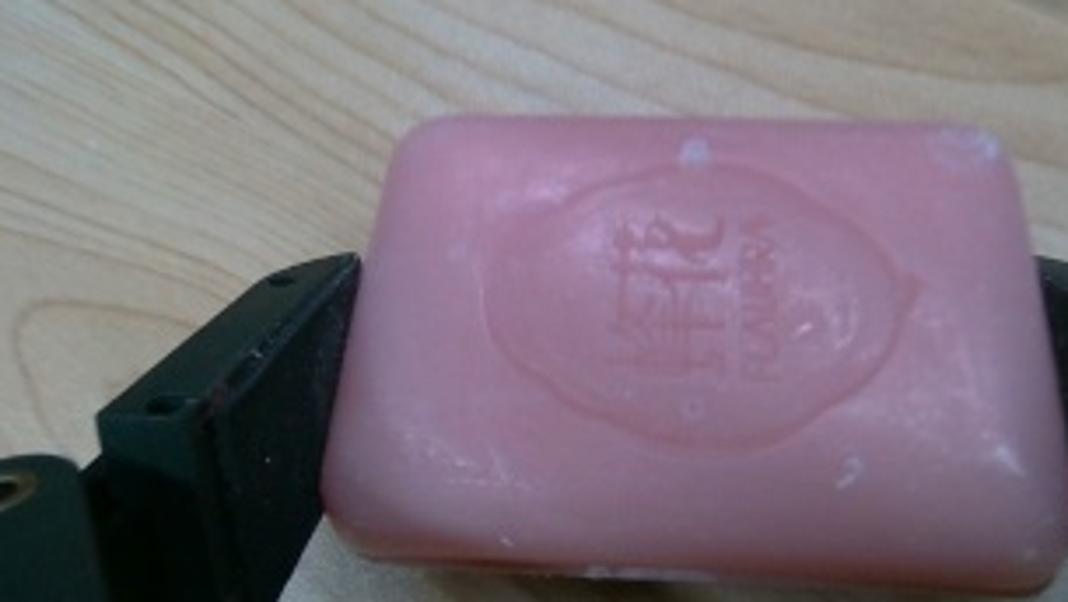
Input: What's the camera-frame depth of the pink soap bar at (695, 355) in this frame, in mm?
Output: 73 millimetres
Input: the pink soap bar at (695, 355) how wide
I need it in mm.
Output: 46 millimetres
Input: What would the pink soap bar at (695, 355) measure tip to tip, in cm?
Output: 7.0 centimetres
